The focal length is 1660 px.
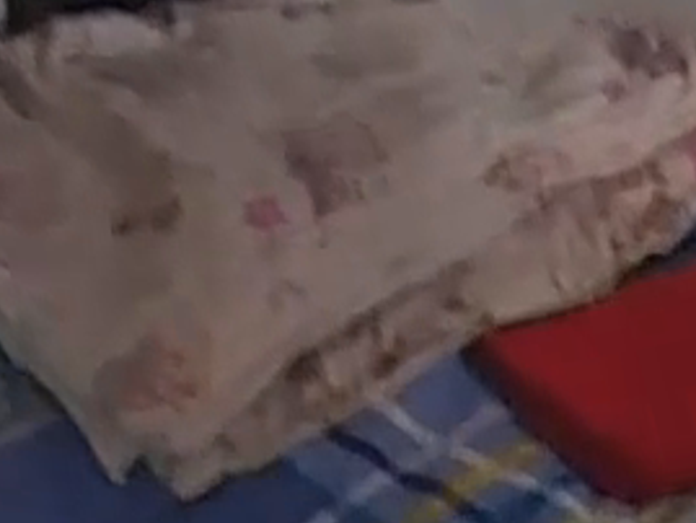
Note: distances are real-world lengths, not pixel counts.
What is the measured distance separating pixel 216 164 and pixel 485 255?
0.162 metres

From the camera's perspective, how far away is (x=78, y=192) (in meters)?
0.934

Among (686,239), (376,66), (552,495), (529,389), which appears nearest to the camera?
(552,495)

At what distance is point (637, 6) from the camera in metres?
1.102

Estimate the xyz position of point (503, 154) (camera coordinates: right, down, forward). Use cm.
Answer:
(9.3, -6.4, 99.4)

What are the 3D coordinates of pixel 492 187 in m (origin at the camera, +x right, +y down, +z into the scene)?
(0.085, -0.044, 0.978)

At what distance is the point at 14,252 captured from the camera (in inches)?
35.64

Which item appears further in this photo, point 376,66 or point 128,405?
point 376,66

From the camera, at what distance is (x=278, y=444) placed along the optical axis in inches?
32.79

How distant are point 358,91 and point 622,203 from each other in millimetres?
189

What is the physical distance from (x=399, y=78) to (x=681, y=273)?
24.2 cm

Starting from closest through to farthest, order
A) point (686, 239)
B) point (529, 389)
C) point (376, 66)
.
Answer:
point (529, 389) → point (686, 239) → point (376, 66)

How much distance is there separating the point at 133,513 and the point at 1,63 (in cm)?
41.9

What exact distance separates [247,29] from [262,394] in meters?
0.425

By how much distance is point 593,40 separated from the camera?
1.072 meters

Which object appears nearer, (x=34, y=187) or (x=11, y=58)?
(x=34, y=187)

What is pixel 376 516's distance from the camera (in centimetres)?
77.8

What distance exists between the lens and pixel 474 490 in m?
0.786

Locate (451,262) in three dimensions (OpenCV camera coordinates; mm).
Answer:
(58, 1, 931)

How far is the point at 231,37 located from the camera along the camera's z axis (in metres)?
1.181

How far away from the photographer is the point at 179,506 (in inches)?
31.36

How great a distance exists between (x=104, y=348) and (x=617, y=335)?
10.88 inches

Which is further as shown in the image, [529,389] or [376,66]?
[376,66]
